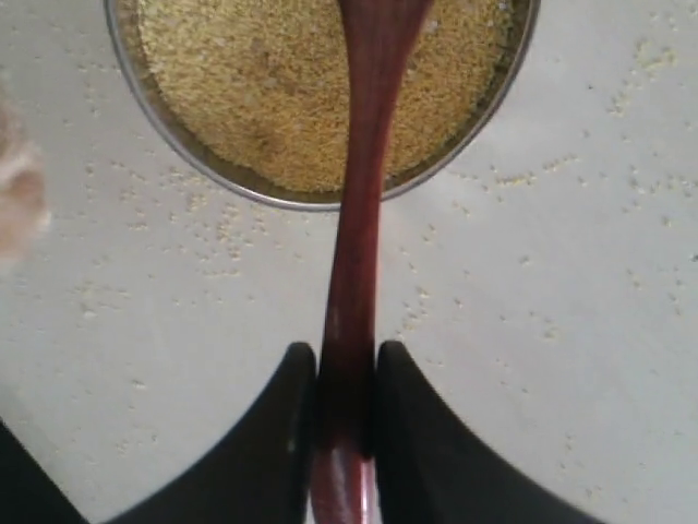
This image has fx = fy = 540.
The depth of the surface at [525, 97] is 218 millimeters.
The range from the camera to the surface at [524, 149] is 223 millimeters.
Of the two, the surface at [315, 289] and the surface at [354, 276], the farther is the surface at [315, 289].
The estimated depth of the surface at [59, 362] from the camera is 300 millimeters.
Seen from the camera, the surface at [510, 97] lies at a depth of 219 millimeters.
